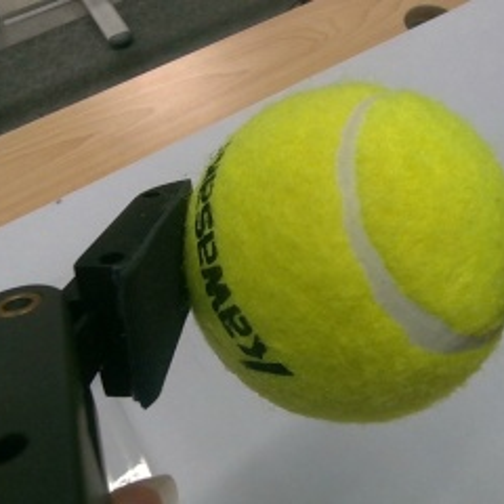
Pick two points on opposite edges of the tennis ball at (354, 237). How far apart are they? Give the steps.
Actual size ≈ 5.1 cm
Edge pixels: (354, 85), (354, 421)
Size in the image = 421 - 85 = 336 px
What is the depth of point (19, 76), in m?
1.280
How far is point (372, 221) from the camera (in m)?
0.057
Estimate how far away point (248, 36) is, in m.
0.407
